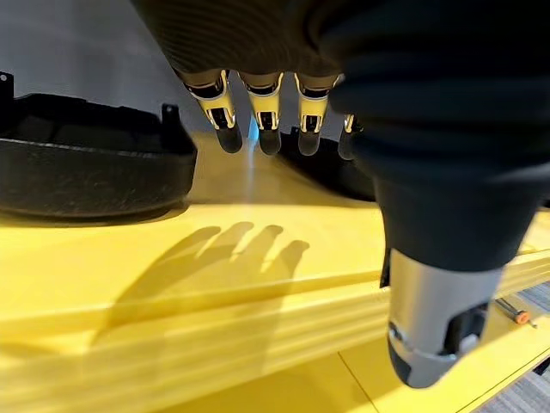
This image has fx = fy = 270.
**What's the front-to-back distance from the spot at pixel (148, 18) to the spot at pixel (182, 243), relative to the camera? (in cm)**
8.2 cm

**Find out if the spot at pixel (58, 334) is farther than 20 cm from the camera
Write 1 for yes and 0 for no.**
0

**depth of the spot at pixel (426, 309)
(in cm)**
6.6 cm

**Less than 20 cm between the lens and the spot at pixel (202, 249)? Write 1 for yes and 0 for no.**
1

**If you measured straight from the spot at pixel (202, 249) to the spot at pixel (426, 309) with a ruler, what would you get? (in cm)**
12.3 cm

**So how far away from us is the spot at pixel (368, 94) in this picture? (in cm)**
5.7 cm

